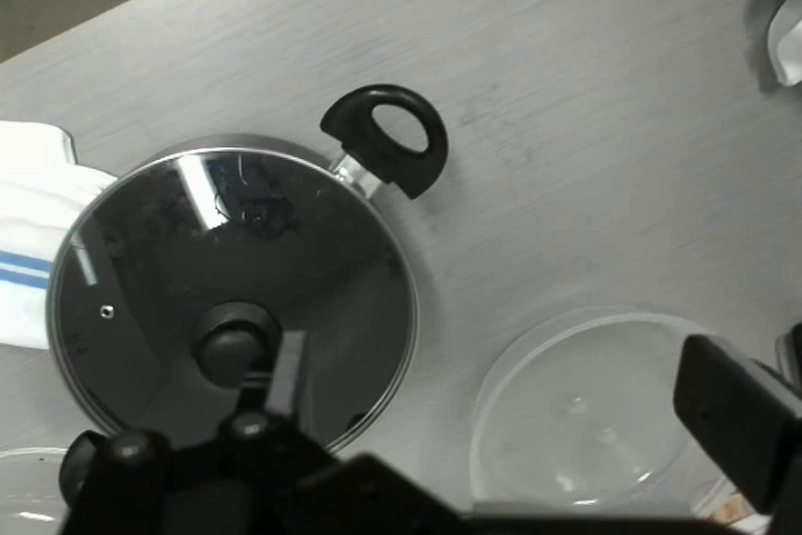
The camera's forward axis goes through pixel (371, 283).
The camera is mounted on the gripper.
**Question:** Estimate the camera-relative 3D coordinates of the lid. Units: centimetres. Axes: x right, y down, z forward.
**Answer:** (-3.1, -1.3, 43.3)

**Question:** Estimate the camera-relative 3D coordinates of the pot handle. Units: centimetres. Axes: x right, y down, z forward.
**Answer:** (3.5, -7.3, 43.3)

